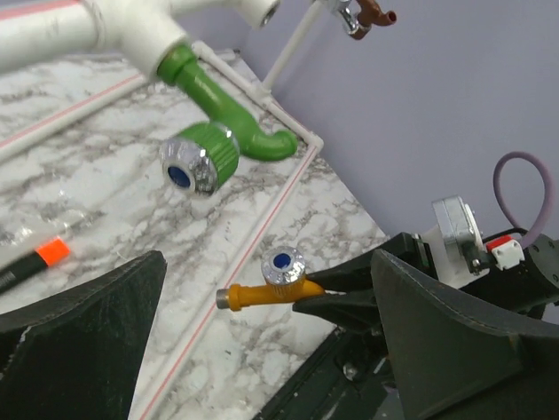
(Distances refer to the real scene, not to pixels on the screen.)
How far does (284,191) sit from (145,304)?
64.2 cm

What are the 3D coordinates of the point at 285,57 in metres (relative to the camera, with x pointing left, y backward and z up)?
(-0.013, -0.796, 0.348)

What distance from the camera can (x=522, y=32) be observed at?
594 millimetres

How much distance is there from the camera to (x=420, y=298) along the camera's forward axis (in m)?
0.095

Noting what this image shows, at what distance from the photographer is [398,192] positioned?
0.848m

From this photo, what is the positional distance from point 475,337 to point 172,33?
0.221 metres

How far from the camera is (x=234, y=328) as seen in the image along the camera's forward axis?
54.5cm

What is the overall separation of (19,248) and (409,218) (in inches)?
30.40

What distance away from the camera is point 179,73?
8.57 inches

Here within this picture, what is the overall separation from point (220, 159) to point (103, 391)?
121 millimetres

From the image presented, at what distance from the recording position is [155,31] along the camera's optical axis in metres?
0.207

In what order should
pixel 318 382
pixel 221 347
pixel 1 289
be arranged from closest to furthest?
1. pixel 1 289
2. pixel 221 347
3. pixel 318 382

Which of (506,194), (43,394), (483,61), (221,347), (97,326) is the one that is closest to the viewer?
(43,394)

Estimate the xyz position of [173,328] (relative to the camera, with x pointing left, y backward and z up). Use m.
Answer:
(0.153, -0.500, -0.172)

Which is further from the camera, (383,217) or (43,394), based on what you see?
(383,217)

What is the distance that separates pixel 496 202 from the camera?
0.716m

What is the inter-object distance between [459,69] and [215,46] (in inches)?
23.68

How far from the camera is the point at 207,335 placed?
52.0cm

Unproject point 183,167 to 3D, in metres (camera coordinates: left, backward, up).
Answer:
(0.050, -0.182, 0.022)

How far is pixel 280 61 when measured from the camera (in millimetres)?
805

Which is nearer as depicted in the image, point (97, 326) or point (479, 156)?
point (97, 326)

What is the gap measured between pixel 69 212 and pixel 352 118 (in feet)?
2.106
